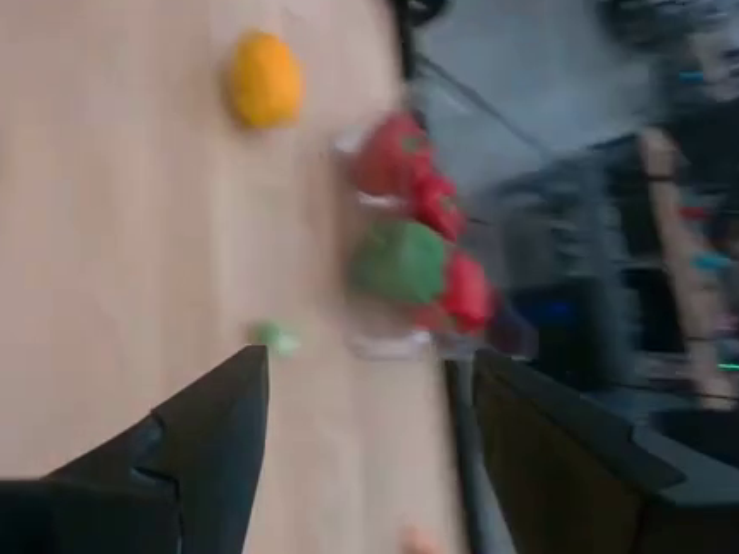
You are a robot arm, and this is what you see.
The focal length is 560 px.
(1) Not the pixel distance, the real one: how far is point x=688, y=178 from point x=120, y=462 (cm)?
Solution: 330.3
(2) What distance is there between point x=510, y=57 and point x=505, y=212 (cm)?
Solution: 128.9
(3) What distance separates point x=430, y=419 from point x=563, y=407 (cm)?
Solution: 52.3
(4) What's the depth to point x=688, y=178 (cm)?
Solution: 289.1
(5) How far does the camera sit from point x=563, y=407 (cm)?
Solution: 8.0
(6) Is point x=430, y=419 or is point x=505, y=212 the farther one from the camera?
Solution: point x=505, y=212
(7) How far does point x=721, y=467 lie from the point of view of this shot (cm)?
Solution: 6.5
